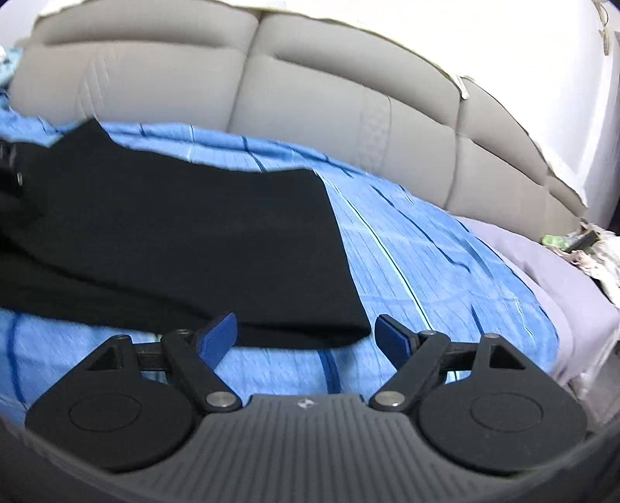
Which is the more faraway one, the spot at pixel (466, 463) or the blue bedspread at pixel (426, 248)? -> blue bedspread at pixel (426, 248)
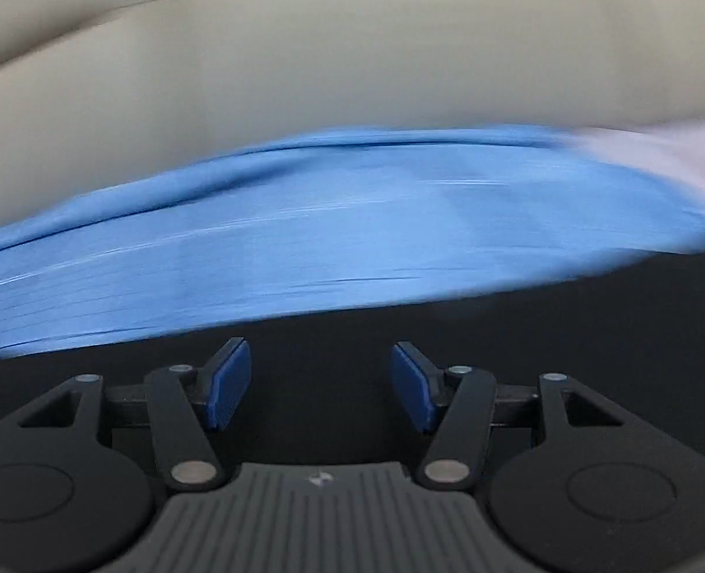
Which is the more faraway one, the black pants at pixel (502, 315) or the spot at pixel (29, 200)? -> spot at pixel (29, 200)
